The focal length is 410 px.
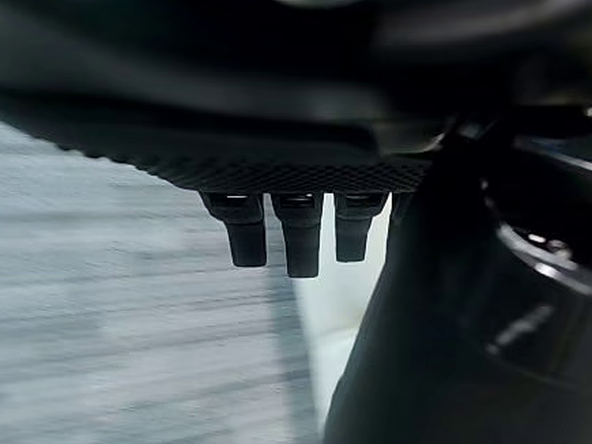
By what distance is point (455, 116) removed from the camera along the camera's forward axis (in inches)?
2.31

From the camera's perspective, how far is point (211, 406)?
1.943 ft

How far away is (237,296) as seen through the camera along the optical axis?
0.645 metres

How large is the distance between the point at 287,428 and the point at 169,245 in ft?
1.059

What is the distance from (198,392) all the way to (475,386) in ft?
1.957

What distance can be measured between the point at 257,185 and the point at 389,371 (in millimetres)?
47

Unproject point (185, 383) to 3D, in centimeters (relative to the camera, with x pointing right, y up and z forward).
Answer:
(-15.2, -22.7, 59.4)

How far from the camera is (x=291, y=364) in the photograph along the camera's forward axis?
0.633 meters

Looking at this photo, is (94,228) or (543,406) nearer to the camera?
(543,406)

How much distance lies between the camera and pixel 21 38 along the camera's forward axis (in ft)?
0.178

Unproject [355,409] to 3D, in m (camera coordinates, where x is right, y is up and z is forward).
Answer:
(0.013, -0.039, 0.085)

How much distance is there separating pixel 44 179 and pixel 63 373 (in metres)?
0.271

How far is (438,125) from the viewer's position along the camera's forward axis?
6.1cm

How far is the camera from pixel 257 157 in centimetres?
7.4

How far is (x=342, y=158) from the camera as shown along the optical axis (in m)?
0.070

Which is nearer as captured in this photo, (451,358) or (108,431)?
(451,358)

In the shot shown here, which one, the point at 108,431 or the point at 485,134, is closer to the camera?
the point at 485,134

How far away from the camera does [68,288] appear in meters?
0.600

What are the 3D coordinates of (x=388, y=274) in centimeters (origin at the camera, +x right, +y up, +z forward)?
(1.9, -1.0, 8.0)

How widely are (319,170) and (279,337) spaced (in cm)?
59.0

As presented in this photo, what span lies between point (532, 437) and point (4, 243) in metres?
0.685
